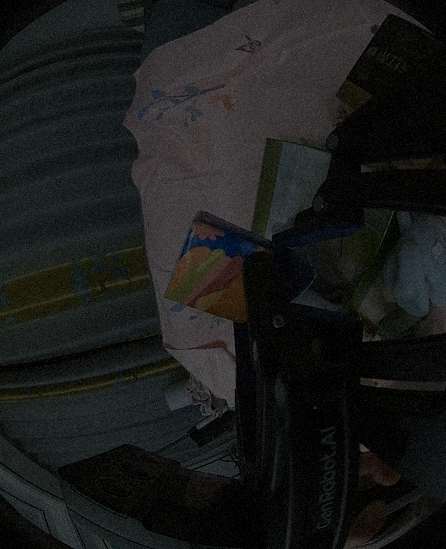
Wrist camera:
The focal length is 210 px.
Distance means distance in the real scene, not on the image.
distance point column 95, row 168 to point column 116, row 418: 149.6 cm
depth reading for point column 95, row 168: 67.8 cm
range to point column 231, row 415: 116.8 cm
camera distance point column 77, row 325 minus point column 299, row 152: 55.6 cm
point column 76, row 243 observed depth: 74.5 cm
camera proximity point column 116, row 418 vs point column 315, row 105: Point column 315, row 105
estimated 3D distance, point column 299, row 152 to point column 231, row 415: 144.2 cm
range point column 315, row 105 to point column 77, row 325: 117.3 cm
